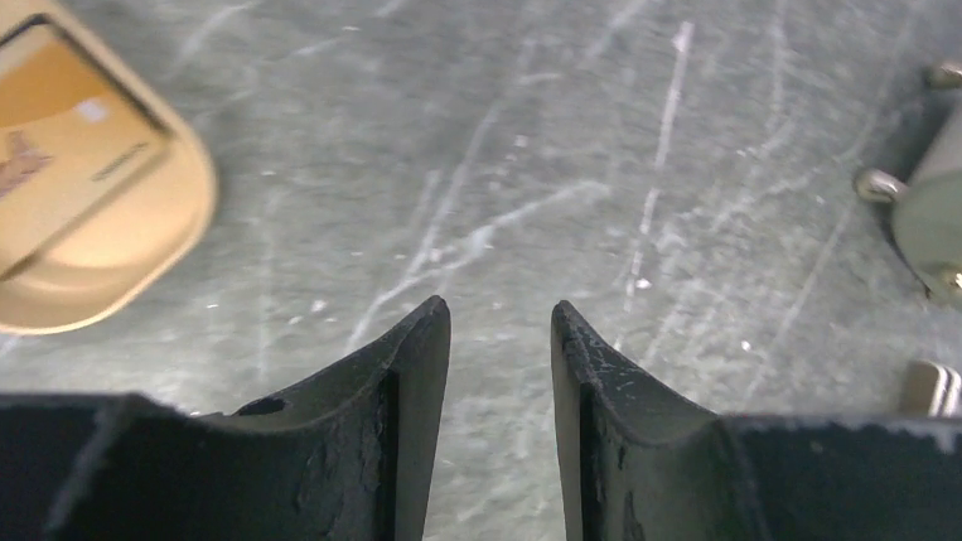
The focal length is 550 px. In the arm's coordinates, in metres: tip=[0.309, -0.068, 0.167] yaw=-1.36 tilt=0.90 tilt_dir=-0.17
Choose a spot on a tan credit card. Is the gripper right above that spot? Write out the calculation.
Tan credit card: pixel (76, 138)
Where the gripper would land: (386, 252)
Gap right in the image ≈ -0.130 m
Gap up in the image ≈ 0.053 m
Image right, in the arm's axes = (cos(yaw), sin(yaw)) = (cos(-1.36), sin(-1.36)) = (0.209, -0.978)
Image up, in the arm's axes = (-sin(yaw), cos(yaw)) = (0.978, 0.209)
Move = gap right × image right + gap up × image up = -0.130 × (0.209, -0.978) + 0.053 × (0.978, 0.209) = (0.025, 0.138) m
New position = tip + move = (0.309, -0.068) + (0.025, 0.138) = (0.334, 0.070) m
Length of the move = √(0.025² + 0.138²) = 0.140 m
Lined up (within 0.02 m)? 0.140 ≥ 0.02, so no
